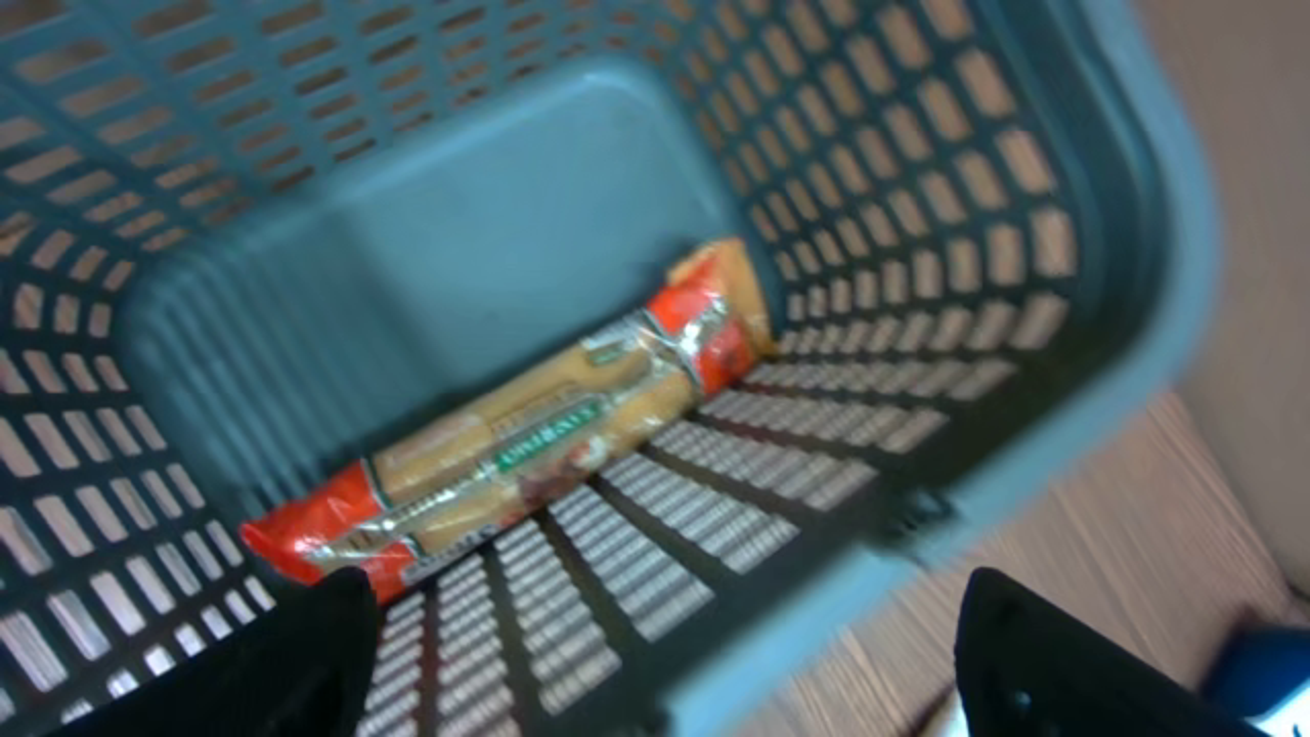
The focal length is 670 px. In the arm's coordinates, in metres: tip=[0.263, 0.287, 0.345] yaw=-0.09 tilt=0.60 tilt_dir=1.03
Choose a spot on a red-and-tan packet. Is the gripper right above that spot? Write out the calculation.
Red-and-tan packet: pixel (531, 443)
Spot straight below the gripper: (509, 472)
Gap right in the image ≈ 0.012 m
Gap up in the image ≈ 0.015 m
Image right, in the arm's axes = (cos(yaw), sin(yaw)) = (cos(-0.09), sin(-0.09)) = (0.996, -0.090)
Image up, in the arm's axes = (-sin(yaw), cos(yaw)) = (0.090, 0.996)
Move = gap right · image right + gap up · image up = 0.012 · (0.996, -0.090) + 0.015 · (0.090, 0.996) = (0.013, 0.014) m
Goal = tip + move = (0.263, 0.287) + (0.013, 0.014) = (0.276, 0.301) m
Distance to move = √(0.013² + 0.014²) = 0.019 m
Lined up (within 0.02 m)? 0.019 < 0.02, so yes
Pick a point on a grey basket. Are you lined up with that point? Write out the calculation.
Grey basket: pixel (1065, 267)
Spot straight below the gripper: (509, 472)
Gap right in the image ≈ 0.205 m
Gap up in the image ≈ 0.090 m
Image right, in the arm's axes = (cos(yaw), sin(yaw)) = (cos(-0.09), sin(-0.09)) = (0.996, -0.090)
Image up, in the arm's axes = (-sin(yaw), cos(yaw)) = (0.090, 0.996)
Move = gap right · image right + gap up · image up = 0.205 · (0.996, -0.090) + 0.090 · (0.090, 0.996) = (0.212, 0.071) m
Goal = tip + move = (0.263, 0.287) + (0.212, 0.071) = (0.475, 0.358) m
Distance to move = √(0.212² + 0.071²) = 0.224 m
Lined up (within 0.02 m)? 0.224 ≥ 0.02, so no
